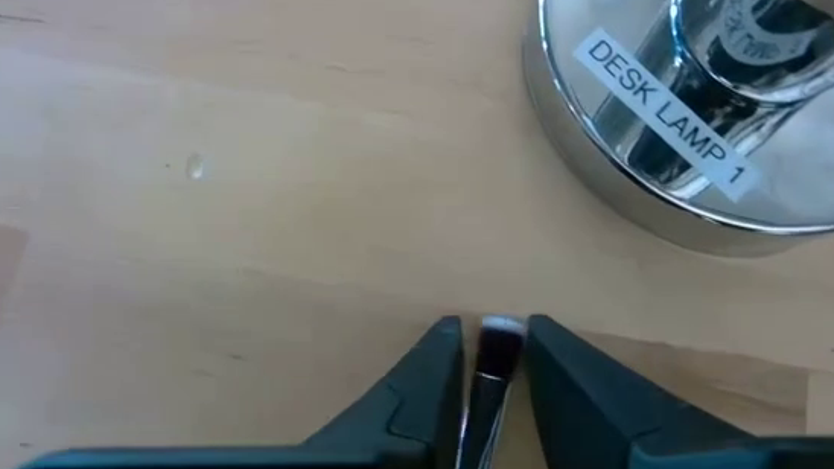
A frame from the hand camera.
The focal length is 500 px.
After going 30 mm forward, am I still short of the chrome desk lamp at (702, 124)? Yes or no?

No.

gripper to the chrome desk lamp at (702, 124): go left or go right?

Right.

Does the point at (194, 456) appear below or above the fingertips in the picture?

Below.

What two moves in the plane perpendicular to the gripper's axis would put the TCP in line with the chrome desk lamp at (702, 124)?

Right: 42 mm, then up: 45 mm.

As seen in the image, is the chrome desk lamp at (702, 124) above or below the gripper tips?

Above.

